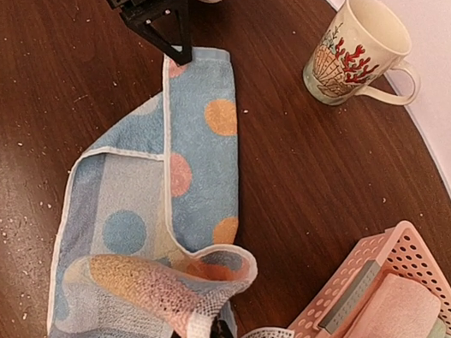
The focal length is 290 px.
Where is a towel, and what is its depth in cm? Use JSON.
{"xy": [169, 161], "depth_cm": 30.2}
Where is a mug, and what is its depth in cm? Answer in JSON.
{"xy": [365, 42], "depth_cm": 23.8}
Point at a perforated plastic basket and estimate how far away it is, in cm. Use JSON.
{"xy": [400, 252], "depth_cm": 26.7}
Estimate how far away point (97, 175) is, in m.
0.289
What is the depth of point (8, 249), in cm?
25.5
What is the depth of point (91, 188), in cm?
28.5
